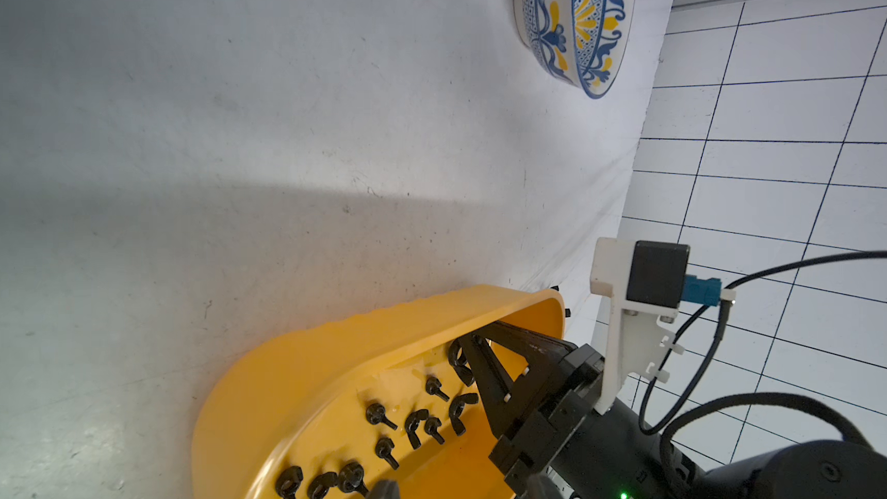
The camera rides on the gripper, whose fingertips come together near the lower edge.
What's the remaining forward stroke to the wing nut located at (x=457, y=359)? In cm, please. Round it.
Roughly 15 centimeters.

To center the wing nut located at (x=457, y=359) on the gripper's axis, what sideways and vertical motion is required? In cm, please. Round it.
Right by 1 centimeter, then down by 7 centimeters.

